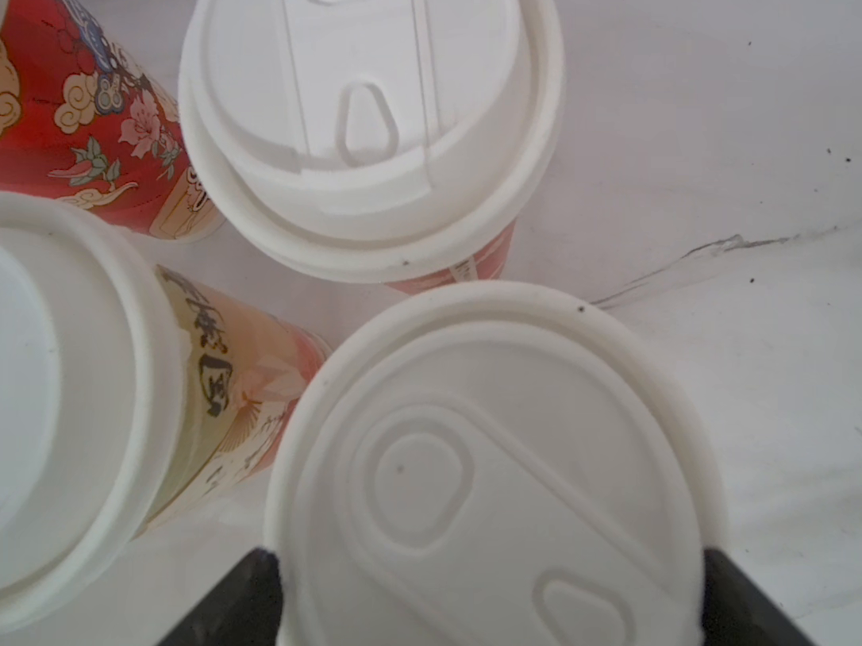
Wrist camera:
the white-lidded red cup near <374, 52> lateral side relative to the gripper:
left
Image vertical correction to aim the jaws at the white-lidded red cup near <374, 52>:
up
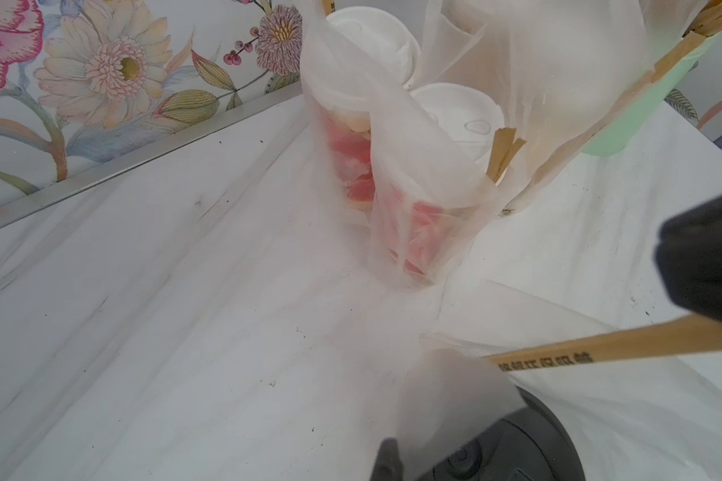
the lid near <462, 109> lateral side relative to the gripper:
right
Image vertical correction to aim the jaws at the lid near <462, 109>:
up
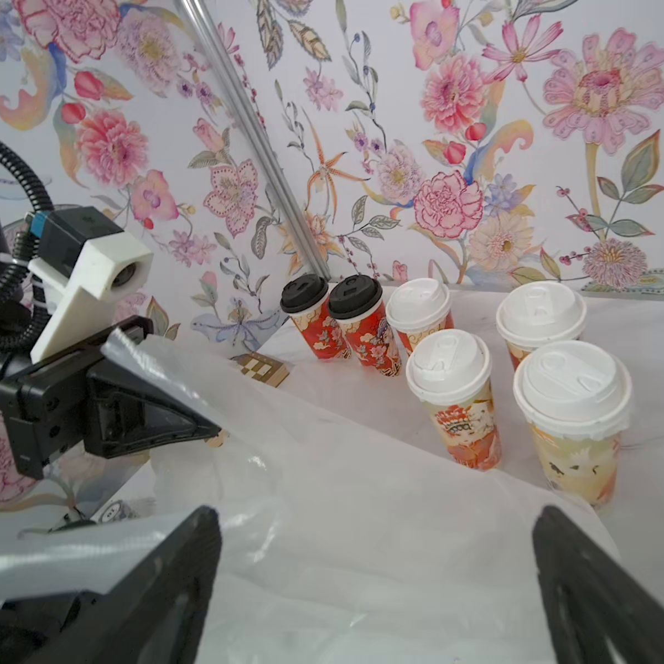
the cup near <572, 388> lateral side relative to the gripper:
right
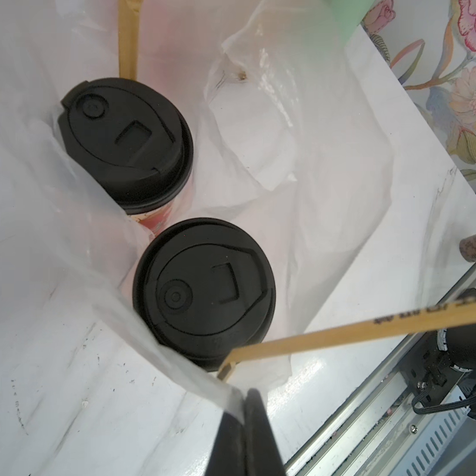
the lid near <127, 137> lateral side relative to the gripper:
left
